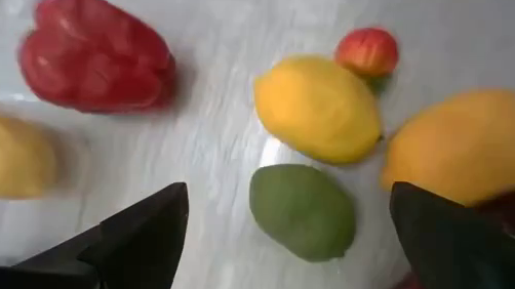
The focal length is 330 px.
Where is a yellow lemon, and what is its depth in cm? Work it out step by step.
Position in the image: (315, 102)
Edges: (262, 75), (376, 141)
Apparent size = sqrt((376 - 262)^2 + (141 - 75)^2) = 132 px
Real size: about 6.6 cm
Distance from the camera = focal length * real size / apparent size = 330 * 6.6 / 132 = 16.5 cm
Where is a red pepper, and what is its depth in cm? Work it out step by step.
Position in the image: (96, 60)
Edges: (81, 110), (120, 10)
Apparent size = sqrt((120 - 81)^2 + (110 - 10)^2) = 107 px
Real size: about 5.9 cm
Distance from the camera = focal length * real size / apparent size = 330 * 5.9 / 107 = 18.2 cm
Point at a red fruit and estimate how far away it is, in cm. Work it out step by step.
Position in the image: (365, 52)
Edges: (335, 52), (397, 52)
Apparent size = 397 - 335 = 62 px
Real size: about 3.2 cm
Distance from the camera = focal length * real size / apparent size = 330 * 3.2 / 62 = 17.0 cm
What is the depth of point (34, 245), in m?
0.235
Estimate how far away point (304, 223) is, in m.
0.158
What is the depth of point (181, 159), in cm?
22.0
